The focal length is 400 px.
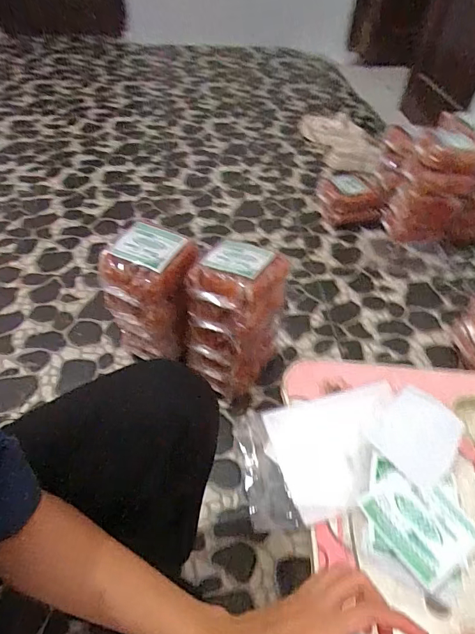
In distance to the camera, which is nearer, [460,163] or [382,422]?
[382,422]

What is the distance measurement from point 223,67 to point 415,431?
163.1 centimetres

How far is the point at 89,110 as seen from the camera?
131.9 cm

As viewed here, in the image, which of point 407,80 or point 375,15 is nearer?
point 375,15

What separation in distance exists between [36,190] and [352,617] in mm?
1177

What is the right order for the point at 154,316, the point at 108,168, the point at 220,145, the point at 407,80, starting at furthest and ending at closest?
the point at 407,80, the point at 220,145, the point at 108,168, the point at 154,316

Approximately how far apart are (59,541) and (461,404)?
1.633 feet

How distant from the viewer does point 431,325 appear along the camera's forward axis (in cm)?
93.6

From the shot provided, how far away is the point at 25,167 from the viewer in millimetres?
1137

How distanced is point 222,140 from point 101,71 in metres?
0.505

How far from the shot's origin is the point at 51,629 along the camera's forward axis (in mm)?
541

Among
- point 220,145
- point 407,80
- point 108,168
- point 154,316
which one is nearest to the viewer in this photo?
point 154,316

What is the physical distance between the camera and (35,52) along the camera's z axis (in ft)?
4.705

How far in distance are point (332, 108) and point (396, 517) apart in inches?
61.68

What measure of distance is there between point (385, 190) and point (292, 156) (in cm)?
38.9

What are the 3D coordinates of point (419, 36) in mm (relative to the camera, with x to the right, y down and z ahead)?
(754, -1161, 1648)

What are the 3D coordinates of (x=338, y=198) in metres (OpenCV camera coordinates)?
(0.287, -0.338, 1.137)

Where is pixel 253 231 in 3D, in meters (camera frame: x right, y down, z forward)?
(0.044, -0.240, 1.112)

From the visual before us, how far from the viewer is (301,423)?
50.3 cm

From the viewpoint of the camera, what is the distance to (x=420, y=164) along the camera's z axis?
97.7 cm

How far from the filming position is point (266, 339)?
0.755 meters

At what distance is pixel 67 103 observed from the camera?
1.341 meters
